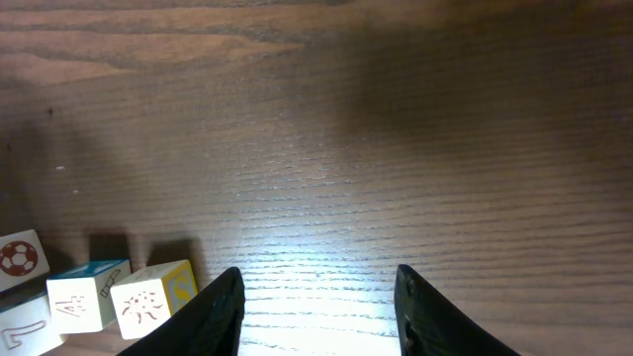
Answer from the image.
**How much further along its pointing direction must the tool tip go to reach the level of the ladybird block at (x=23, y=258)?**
Approx. 0.082 m.

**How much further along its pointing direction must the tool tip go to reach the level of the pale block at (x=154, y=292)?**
Approx. 0.053 m.

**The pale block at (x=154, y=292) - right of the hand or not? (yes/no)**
no

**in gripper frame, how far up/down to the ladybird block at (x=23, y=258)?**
Down 0.054 m.

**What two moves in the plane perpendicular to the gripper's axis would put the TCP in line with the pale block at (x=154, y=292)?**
Left 0.083 m, down 0.052 m.

